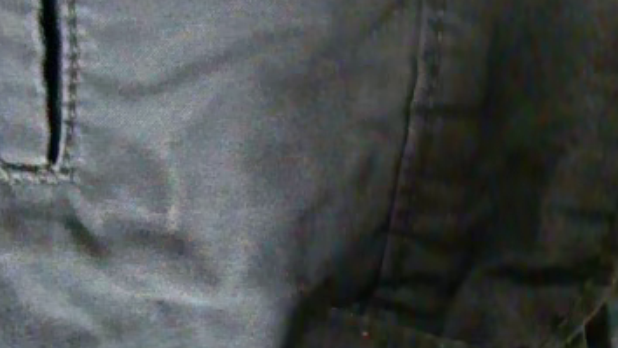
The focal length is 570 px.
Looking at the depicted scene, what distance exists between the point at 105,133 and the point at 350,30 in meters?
0.05

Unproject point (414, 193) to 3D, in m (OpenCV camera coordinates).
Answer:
(0.019, 0.003, 0.100)

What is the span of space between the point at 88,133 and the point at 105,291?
0.03 metres

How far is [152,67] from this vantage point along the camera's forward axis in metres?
0.11

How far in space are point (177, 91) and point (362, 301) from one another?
0.172ft

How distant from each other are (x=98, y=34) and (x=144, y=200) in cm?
3.2

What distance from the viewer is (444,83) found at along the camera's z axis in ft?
0.32

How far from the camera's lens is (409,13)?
99 millimetres

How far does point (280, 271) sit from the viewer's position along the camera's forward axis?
108 millimetres

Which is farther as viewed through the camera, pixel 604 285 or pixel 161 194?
pixel 161 194

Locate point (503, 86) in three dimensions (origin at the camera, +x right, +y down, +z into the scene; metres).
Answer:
(0.033, -0.015, 0.094)

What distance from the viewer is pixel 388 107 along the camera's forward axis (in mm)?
102

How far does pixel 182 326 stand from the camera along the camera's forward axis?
0.11 m

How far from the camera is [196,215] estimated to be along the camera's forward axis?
4.39 inches

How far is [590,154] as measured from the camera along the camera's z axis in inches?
3.53

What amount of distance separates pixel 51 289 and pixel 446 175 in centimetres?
8.4

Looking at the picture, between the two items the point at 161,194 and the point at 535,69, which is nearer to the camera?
the point at 535,69

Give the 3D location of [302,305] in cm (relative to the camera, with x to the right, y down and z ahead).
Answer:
(-0.1, 2.5, 10.7)

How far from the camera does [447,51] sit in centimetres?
9.7

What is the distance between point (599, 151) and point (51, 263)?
0.11 meters
